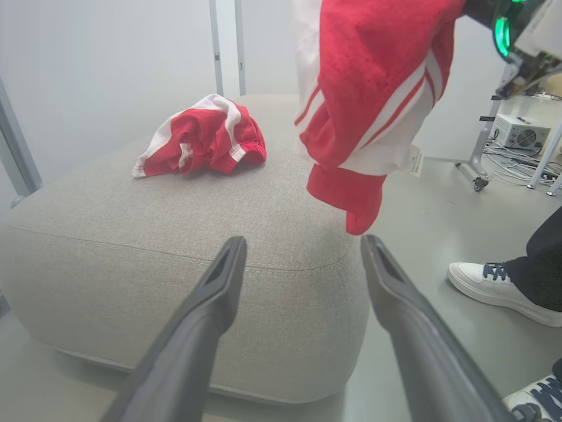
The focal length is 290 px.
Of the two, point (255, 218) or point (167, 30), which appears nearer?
point (255, 218)

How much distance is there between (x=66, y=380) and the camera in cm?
52.5

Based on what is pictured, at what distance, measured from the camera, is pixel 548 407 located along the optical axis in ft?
1.28

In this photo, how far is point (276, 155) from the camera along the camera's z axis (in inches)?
19.73

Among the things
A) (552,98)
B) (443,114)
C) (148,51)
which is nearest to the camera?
(148,51)

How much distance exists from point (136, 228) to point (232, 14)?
1169mm

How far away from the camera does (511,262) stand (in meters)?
0.61

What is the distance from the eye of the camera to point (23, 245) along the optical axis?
1.266 ft

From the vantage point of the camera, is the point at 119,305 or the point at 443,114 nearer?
the point at 119,305

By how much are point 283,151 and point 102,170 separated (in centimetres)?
29.6

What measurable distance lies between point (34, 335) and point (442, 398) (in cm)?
60.0

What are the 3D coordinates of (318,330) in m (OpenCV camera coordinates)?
(0.043, 0.135, 0.325)

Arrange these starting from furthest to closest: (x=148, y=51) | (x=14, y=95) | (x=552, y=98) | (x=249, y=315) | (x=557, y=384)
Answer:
(x=552, y=98) → (x=148, y=51) → (x=14, y=95) → (x=557, y=384) → (x=249, y=315)

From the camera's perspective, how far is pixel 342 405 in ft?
1.59

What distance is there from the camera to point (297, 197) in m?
0.40

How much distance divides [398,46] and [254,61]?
4.149ft

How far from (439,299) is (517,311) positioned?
0.18 m

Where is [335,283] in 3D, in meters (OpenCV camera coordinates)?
(0.062, 0.082, 0.323)

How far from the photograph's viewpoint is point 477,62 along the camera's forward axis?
3.205 feet

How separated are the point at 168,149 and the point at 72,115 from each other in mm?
489

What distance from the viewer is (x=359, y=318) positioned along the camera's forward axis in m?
0.35

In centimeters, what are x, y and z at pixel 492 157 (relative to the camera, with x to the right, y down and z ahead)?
(113.6, -28.7, 142.2)

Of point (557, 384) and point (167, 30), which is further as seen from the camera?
point (167, 30)
